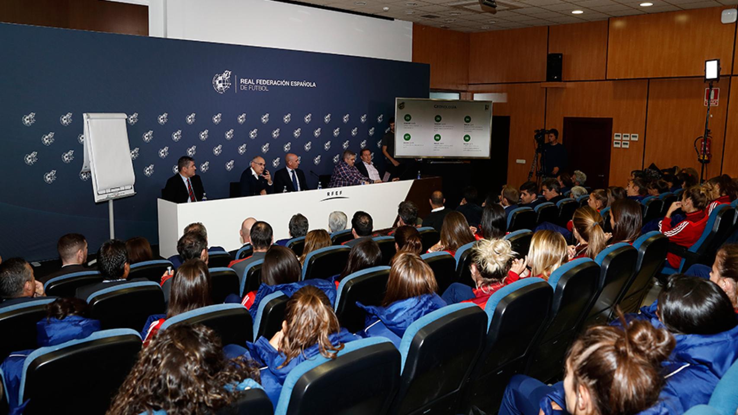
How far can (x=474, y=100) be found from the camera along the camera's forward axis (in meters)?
10.8

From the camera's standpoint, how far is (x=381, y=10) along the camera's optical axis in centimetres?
980

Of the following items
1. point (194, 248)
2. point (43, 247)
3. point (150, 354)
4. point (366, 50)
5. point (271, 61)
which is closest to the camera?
point (150, 354)

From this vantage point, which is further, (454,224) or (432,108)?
(432,108)

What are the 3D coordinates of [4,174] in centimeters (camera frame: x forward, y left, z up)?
(630, 417, 38)

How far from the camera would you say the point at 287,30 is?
914 cm

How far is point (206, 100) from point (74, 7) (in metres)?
2.08

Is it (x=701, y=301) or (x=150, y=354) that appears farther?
(x=701, y=301)

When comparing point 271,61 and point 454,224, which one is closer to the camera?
point 454,224

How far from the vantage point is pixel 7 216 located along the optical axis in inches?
251

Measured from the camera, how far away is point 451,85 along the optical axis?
41.4ft

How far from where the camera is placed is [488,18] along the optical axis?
1060 cm

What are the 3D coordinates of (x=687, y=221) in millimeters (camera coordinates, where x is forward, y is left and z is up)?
(5207, -3012, -137)

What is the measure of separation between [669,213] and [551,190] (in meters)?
1.48

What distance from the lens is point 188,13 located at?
782 centimetres

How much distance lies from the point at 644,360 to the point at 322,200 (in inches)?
252

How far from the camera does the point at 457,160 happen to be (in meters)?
11.0

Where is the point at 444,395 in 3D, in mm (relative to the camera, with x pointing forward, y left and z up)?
(2461, -339, -842)

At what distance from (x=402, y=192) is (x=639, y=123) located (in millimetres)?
4973

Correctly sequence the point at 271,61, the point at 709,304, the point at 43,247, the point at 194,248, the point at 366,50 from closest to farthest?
the point at 709,304
the point at 194,248
the point at 43,247
the point at 271,61
the point at 366,50

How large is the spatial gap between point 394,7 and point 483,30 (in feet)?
11.7

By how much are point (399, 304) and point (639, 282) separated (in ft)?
7.37

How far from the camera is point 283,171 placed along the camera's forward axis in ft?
27.5
